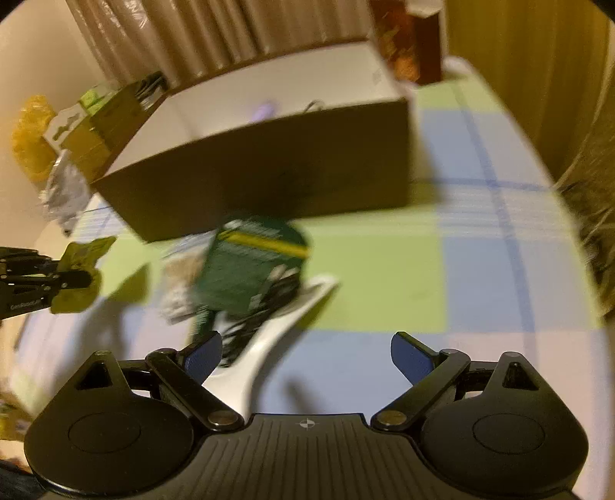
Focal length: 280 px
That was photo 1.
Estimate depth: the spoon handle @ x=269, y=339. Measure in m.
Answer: The depth at the spoon handle @ x=269, y=339 is 0.214 meters.
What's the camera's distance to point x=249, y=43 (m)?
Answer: In this image, the depth of point x=249, y=43 is roughly 1.132 meters.
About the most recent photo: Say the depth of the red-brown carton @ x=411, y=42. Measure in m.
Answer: The camera is separated from the red-brown carton @ x=411, y=42 by 0.348 meters.
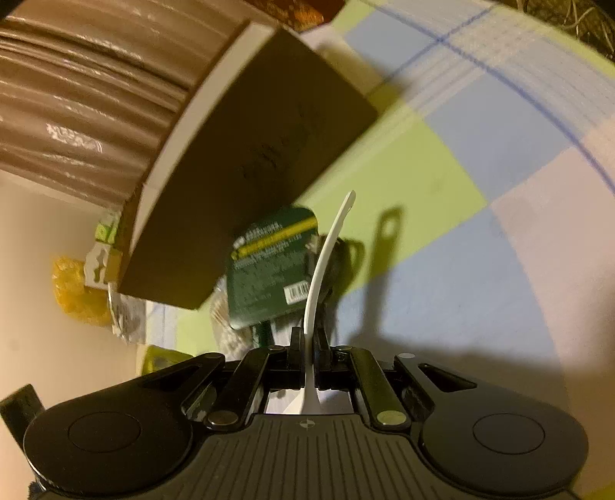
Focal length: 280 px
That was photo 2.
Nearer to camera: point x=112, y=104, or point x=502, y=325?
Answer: Checking point x=112, y=104 against point x=502, y=325, the one with less depth is point x=502, y=325.
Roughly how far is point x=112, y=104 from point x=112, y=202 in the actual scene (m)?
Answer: The real-world distance between point x=112, y=104 and point x=112, y=202 is approximately 0.837 meters.
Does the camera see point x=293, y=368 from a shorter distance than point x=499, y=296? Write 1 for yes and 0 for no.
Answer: 1
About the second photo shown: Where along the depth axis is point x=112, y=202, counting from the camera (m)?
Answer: Relative to the camera, point x=112, y=202 sits at a depth of 1.766 meters.
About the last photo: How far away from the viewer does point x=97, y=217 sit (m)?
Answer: The distance from the camera to point x=97, y=217 comes out to 1.763 meters.
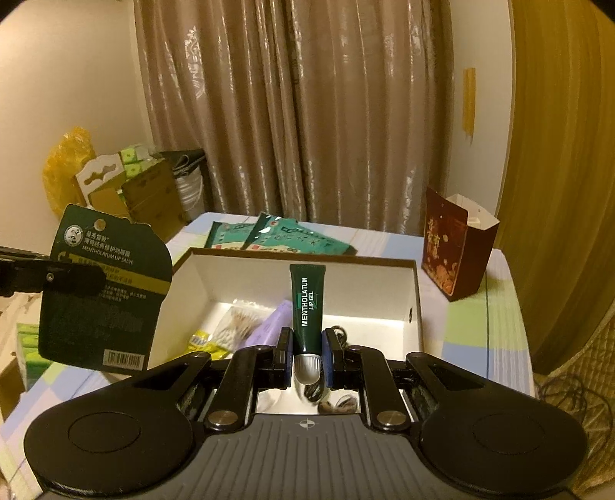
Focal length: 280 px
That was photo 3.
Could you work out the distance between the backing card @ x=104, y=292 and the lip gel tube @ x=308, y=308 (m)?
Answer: The backing card @ x=104, y=292 and the lip gel tube @ x=308, y=308 are 0.148 meters apart.
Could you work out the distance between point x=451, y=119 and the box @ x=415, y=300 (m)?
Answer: Point x=451, y=119 and the box @ x=415, y=300 are 1.165 meters apart.
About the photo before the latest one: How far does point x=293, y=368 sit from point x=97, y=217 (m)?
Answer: The straight-line distance between point x=97, y=217 and point x=293, y=368 is 2.348 meters.
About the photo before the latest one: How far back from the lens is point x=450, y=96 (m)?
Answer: The distance from the camera to point x=450, y=96 comes out to 0.177 meters.
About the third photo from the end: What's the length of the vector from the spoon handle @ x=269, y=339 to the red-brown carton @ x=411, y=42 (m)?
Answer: Taking depth into account, the spoon handle @ x=269, y=339 and the red-brown carton @ x=411, y=42 are 0.490 meters apart.
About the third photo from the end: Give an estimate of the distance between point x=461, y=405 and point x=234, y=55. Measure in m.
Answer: The distance of point x=461, y=405 from point x=234, y=55 is about 1.731 meters.
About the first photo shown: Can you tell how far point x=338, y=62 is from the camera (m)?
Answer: Seen from the camera, point x=338, y=62 lies at a depth of 0.355 meters.
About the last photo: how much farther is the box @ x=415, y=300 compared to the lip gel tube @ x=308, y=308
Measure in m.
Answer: Relative to the lip gel tube @ x=308, y=308, the box @ x=415, y=300 is further back by 0.190 meters.
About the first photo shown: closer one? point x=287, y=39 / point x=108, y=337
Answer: Of point x=287, y=39 and point x=108, y=337, nearest the camera position is point x=108, y=337.
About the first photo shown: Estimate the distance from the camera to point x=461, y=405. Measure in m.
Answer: Seen from the camera, point x=461, y=405 lies at a depth of 0.056 meters.
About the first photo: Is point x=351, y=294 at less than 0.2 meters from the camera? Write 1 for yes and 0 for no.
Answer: 0
